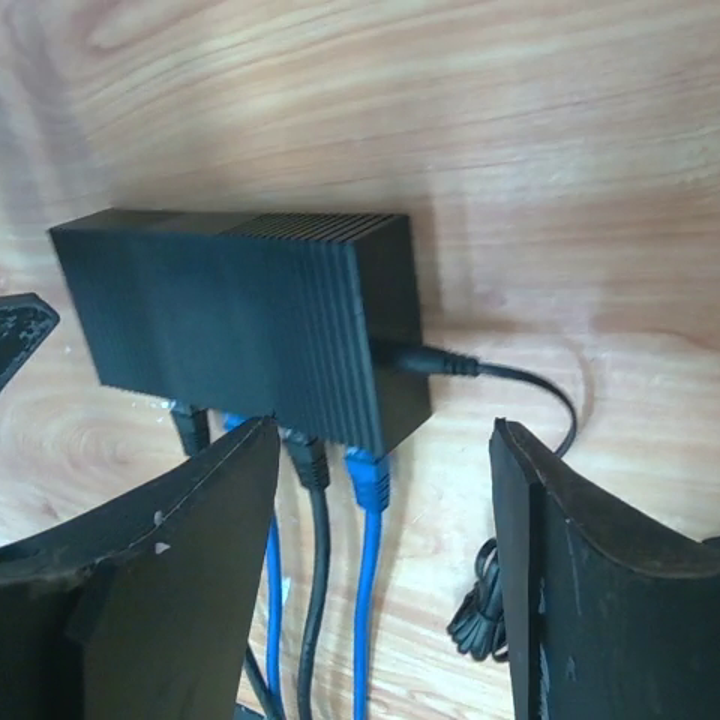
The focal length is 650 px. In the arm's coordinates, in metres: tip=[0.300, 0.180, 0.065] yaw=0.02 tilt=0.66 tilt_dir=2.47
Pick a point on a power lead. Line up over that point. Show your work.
Power lead: pixel (477, 368)
Where the gripper would land: (458, 362)
Offset right in the picture ≈ 0.004 m
Offset up in the picture ≈ -0.002 m
Picture right, in the arm's axes = (cos(yaw), sin(yaw)) = (cos(0.02), sin(0.02)) = (1.000, 0.020)
Picture up, in the arm's axes = (-sin(yaw), cos(yaw)) = (-0.020, 1.000)
Move = offset right × picture right + offset up × picture up = 0.004 × (1.000, 0.020) + (-0.002) × (-0.020, 1.000) = (0.004, -0.002) m
Target = tip + move = (0.300, 0.180) + (0.004, -0.002) = (0.304, 0.178) m
Length of the move = √(0.004² + (-0.002)²) = 0.004 m
Lined up before moving (within 0.02 m)? 0.004 < 0.02, so yes
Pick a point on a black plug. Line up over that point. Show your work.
Black plug: pixel (309, 458)
Where the gripper would land: (458, 362)
Offset right in the picture ≈ -0.055 m
Offset up in the picture ≈ -0.051 m
Picture right, in the arm's axes = (cos(yaw), sin(yaw)) = (cos(0.02), sin(0.02)) = (1.000, 0.020)
Picture up, in the arm's axes = (-sin(yaw), cos(yaw)) = (-0.020, 1.000)
Move = offset right × picture right + offset up × picture up = -0.055 × (1.000, 0.020) + (-0.051) × (-0.020, 1.000) = (-0.054, -0.052) m
Target = tip + move = (0.300, 0.180) + (-0.054, -0.052) = (0.246, 0.128) m
Length of the move = √((-0.054)² + (-0.052)²) = 0.075 m
Lined up before moving (within 0.02 m)? 0.075 ≥ 0.02, so no
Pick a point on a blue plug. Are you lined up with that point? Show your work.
Blue plug: pixel (368, 477)
Where the gripper would land: (458, 362)
Offset right in the picture ≈ -0.030 m
Offset up in the picture ≈ -0.048 m
Picture right, in the arm's axes = (cos(yaw), sin(yaw)) = (cos(0.02), sin(0.02)) = (1.000, 0.020)
Picture up, in the arm's axes = (-sin(yaw), cos(yaw)) = (-0.020, 1.000)
Move = offset right × picture right + offset up × picture up = -0.030 × (1.000, 0.020) + (-0.048) × (-0.020, 1.000) = (-0.029, -0.049) m
Target = tip + move = (0.300, 0.180) + (-0.029, -0.049) = (0.271, 0.131) m
Length of the move = √((-0.029)² + (-0.049)²) = 0.057 m
Lined up (within 0.02 m)? 0.057 ≥ 0.02, so no
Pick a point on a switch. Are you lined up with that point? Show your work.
Switch: pixel (254, 321)
Where the gripper would land: (458, 362)
Offset right in the picture ≈ -0.061 m
Offset up in the picture ≈ 0.005 m
Picture right, in the arm's axes = (cos(yaw), sin(yaw)) = (cos(0.02), sin(0.02)) = (1.000, 0.020)
Picture up, in the arm's axes = (-sin(yaw), cos(yaw)) = (-0.020, 1.000)
Move = offset right × picture right + offset up × picture up = -0.061 × (1.000, 0.020) + 0.005 × (-0.020, 1.000) = (-0.061, 0.004) m
Target = tip + move = (0.300, 0.180) + (-0.061, 0.004) = (0.239, 0.184) m
Length of the move = √((-0.061)² + 0.004²) = 0.061 m
Lined up (within 0.02 m)? 0.061 ≥ 0.02, so no
